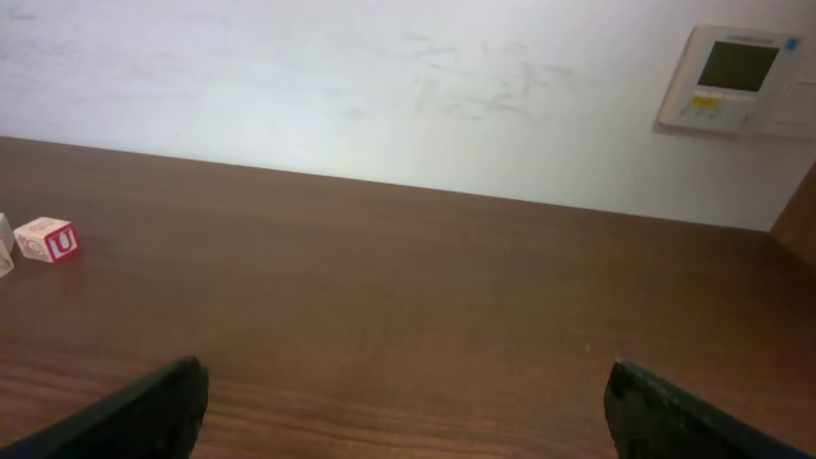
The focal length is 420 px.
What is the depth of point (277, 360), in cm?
31.5
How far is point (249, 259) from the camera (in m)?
0.42
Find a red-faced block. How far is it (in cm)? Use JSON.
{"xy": [49, 239], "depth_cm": 37.1}
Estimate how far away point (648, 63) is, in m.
0.54
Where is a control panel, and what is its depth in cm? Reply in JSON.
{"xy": [733, 79], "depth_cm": 52.9}
